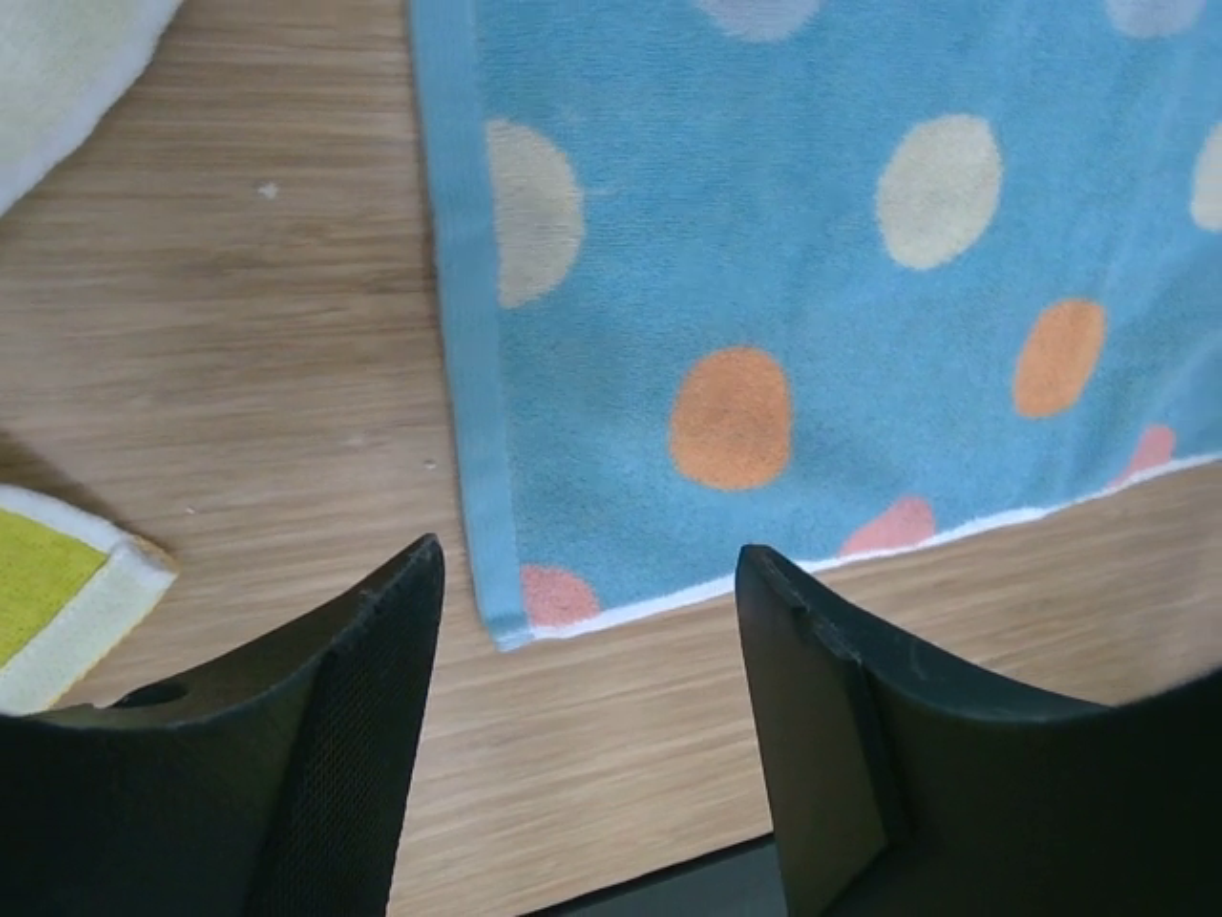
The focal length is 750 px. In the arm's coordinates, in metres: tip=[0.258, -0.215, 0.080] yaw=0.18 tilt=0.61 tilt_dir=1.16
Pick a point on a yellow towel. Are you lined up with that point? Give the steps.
Yellow towel: pixel (83, 581)
Where the gripper would land if lowered straight down: (509, 443)
Offset right in the image ≈ -0.106 m
Offset up in the image ≈ -0.020 m
Image right, in the arm's axes = (cos(yaw), sin(yaw)) = (cos(0.18), sin(0.18)) = (0.984, 0.179)
Image up, in the arm's axes = (-sin(yaw), cos(yaw)) = (-0.179, 0.984)
Move = offset right · image right + offset up · image up = -0.106 · (0.984, 0.179) + (-0.020) · (-0.179, 0.984) = (-0.101, -0.039) m
Target = tip + move = (0.258, -0.215) + (-0.101, -0.039) = (0.157, -0.254) m
Length of the move = √((-0.101)² + (-0.039)²) = 0.108 m
Lined up (within 0.02 m)? 0.108 ≥ 0.02, so no
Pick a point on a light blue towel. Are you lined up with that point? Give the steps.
Light blue towel: pixel (829, 281)
Where the gripper would land if lowered straight down: (509, 443)
Offset right in the image ≈ 0.099 m
Offset up in the image ≈ 0.040 m
Image right, in the arm's axes = (cos(yaw), sin(yaw)) = (cos(0.18), sin(0.18)) = (0.984, 0.179)
Image up, in the arm's axes = (-sin(yaw), cos(yaw)) = (-0.179, 0.984)
Move = offset right · image right + offset up · image up = 0.099 · (0.984, 0.179) + 0.040 · (-0.179, 0.984) = (0.090, 0.057) m
Target = tip + move = (0.258, -0.215) + (0.090, 0.057) = (0.348, -0.158) m
Length of the move = √(0.090² + 0.057²) = 0.107 m
Lined up (within 0.02 m)? 0.107 ≥ 0.02, so no
